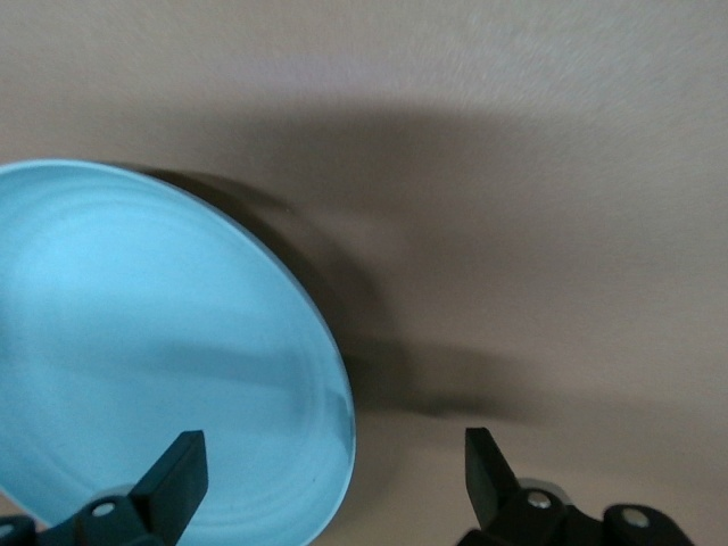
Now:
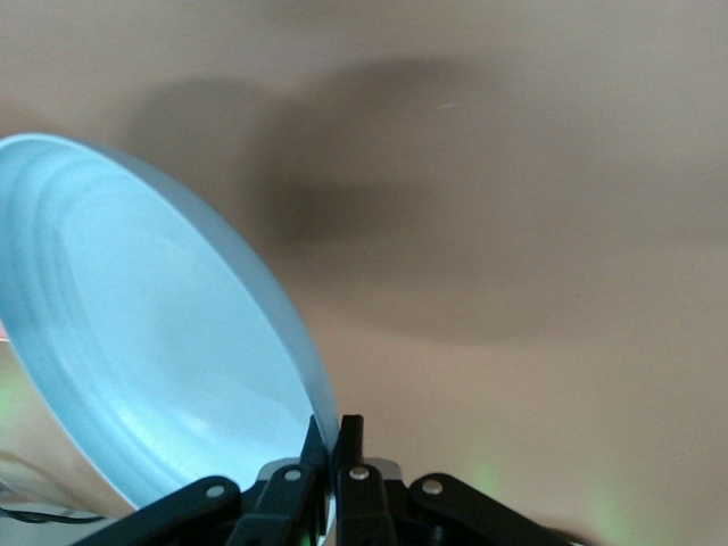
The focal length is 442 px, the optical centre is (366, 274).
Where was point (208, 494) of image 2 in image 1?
on the gripper
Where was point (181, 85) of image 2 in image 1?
out of view
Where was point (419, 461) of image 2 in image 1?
out of view
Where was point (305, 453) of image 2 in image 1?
on the gripper
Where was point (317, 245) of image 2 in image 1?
out of view
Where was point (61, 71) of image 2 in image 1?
out of view
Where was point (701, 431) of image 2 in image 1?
out of view
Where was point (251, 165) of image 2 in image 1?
out of view
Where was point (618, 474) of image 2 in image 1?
out of view
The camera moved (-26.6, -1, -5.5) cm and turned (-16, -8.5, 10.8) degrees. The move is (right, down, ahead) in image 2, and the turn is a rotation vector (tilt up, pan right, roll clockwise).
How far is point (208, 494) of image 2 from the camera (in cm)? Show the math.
Same point in image 1: it moves with the camera, so can't triangulate
Depth by eye: about 10.6 cm
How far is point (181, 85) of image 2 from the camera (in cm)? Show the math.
Same point in image 1: out of view, so can't triangulate
Depth by eye: about 26.5 cm
